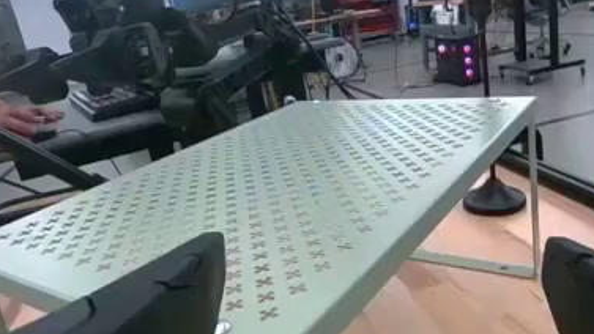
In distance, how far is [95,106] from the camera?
1216mm

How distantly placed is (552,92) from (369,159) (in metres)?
4.163

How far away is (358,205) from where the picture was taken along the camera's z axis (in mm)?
242

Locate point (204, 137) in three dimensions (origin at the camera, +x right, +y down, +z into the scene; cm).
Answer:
(-13.0, -4.1, 74.0)

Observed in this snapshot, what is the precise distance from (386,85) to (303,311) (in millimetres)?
4161

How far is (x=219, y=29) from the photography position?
77.6cm

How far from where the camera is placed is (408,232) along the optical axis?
210mm

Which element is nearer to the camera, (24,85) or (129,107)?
(24,85)

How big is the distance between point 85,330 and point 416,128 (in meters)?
0.306

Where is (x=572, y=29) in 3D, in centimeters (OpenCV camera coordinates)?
(281.9, -140.9, 497.5)

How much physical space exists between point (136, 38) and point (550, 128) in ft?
11.202

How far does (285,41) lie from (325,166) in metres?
0.647

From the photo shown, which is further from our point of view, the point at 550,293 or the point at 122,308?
the point at 550,293

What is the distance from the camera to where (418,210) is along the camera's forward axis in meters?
0.225

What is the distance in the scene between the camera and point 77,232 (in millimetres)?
275

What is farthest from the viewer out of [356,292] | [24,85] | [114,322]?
[24,85]

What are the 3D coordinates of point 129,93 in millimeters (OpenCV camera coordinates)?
(-390, -172, 1236)

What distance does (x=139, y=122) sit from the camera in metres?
1.101

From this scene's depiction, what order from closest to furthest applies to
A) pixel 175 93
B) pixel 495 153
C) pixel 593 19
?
pixel 495 153 < pixel 175 93 < pixel 593 19

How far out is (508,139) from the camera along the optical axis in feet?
1.026

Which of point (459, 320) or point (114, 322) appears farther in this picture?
point (459, 320)

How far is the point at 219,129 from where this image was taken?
73.9 centimetres

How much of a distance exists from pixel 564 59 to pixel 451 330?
15.662 ft
